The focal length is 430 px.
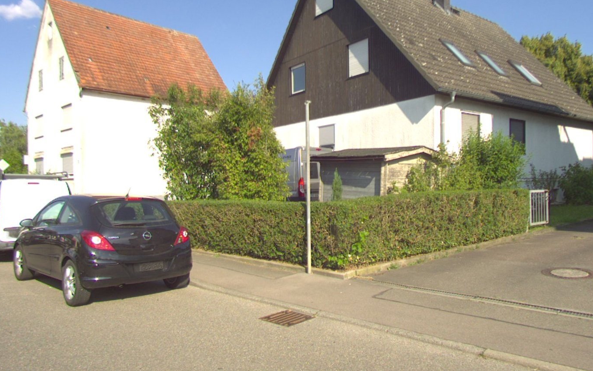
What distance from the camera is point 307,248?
7.55 m

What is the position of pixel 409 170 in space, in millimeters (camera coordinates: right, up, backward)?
(2890, 381, -11019)

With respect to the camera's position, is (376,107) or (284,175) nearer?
(284,175)

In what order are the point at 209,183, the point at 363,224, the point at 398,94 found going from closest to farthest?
the point at 363,224 → the point at 209,183 → the point at 398,94

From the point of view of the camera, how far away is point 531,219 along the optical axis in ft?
34.3

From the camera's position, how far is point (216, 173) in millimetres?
10372

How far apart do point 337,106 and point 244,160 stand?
7661 millimetres

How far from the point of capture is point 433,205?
823 centimetres

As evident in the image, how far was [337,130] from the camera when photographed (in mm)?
16668

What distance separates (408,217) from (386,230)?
0.56 m

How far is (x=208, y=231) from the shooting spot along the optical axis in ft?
31.4

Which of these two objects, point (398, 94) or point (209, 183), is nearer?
point (209, 183)

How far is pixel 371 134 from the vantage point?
49.8 feet

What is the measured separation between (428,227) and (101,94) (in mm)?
21500

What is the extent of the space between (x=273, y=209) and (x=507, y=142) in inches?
303

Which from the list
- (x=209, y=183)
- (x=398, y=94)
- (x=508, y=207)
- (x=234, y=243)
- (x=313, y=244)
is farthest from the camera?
(x=398, y=94)

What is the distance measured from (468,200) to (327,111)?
29.7 ft

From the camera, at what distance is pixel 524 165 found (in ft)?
39.3

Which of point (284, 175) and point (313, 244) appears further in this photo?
point (284, 175)

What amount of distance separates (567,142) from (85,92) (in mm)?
23812

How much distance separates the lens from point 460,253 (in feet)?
27.5

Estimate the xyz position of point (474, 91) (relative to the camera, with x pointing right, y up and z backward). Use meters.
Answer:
(5.58, 2.87, -13.55)

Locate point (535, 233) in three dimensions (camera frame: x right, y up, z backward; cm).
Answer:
(585, -114, -1052)
